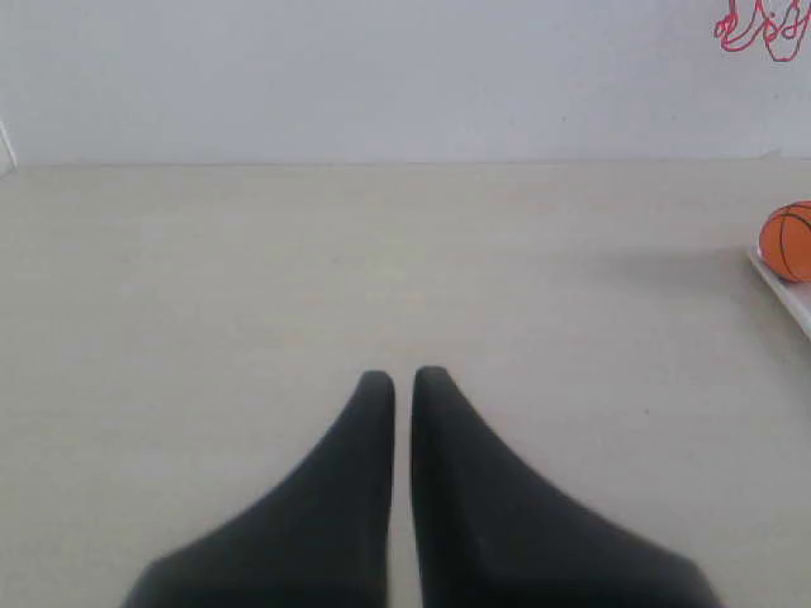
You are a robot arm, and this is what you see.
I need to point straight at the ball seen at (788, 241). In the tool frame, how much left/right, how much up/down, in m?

0.273 to the right and 0.063 down

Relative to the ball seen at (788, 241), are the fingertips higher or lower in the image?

lower

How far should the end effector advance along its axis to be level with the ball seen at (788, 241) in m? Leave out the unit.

0.328

